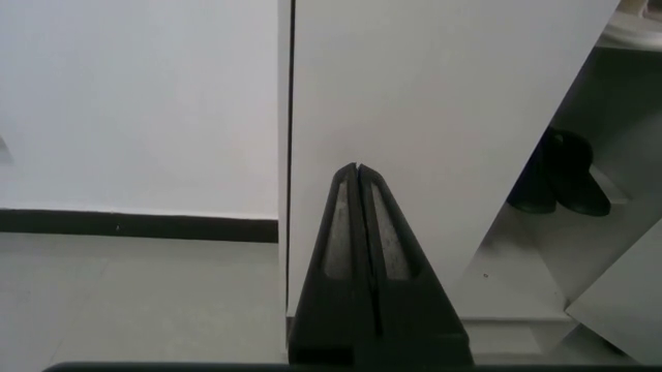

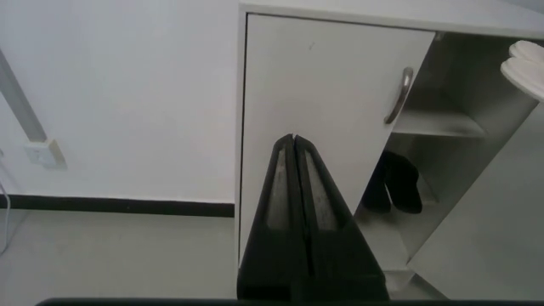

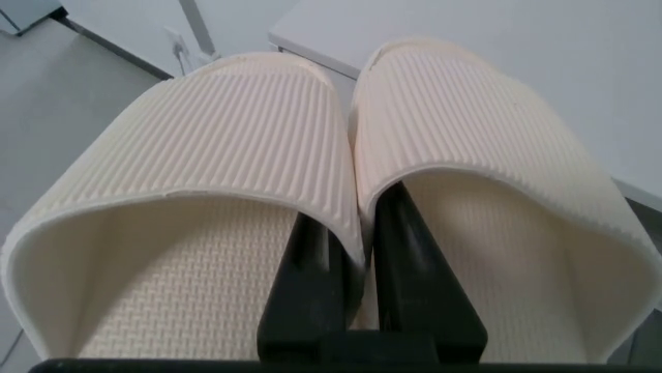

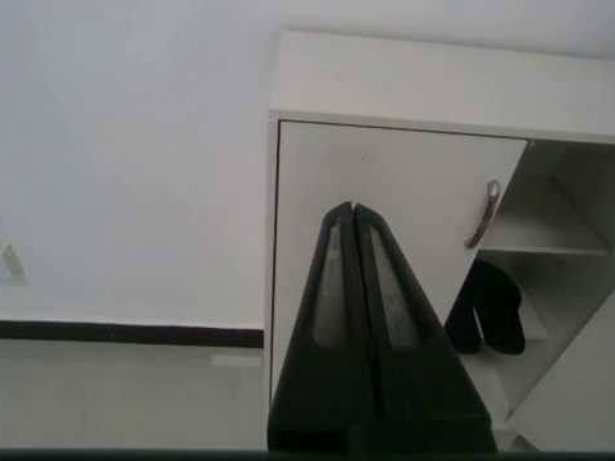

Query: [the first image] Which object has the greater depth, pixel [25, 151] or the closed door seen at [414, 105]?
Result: Pixel [25, 151]
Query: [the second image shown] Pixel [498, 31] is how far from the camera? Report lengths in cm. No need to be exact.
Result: 32 cm
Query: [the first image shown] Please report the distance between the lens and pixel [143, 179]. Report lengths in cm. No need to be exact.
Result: 61 cm
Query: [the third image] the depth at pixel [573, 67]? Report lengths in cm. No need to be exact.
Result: 28 cm
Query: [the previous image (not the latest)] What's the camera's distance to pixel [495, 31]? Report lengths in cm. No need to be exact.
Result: 30 cm
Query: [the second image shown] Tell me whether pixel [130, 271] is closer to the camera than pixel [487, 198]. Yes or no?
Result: No
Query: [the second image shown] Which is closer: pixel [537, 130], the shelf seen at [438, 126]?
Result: Pixel [537, 130]
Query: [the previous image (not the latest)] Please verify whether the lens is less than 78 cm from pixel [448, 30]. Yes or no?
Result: Yes
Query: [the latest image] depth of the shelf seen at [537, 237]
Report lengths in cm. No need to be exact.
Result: 56 cm
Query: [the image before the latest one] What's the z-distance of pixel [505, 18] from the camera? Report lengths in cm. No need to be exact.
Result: 31 cm
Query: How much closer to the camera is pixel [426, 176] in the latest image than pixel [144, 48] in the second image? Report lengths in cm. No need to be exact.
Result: 18 cm
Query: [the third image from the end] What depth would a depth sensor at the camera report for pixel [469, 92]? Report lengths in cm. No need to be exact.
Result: 55 cm
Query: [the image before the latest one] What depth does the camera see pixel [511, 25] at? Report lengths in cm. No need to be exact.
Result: 30 cm
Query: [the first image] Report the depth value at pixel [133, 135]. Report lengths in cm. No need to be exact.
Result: 56 cm
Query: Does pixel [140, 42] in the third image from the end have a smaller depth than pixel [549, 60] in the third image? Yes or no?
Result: No
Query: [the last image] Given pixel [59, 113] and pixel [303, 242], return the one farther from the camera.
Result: Pixel [59, 113]
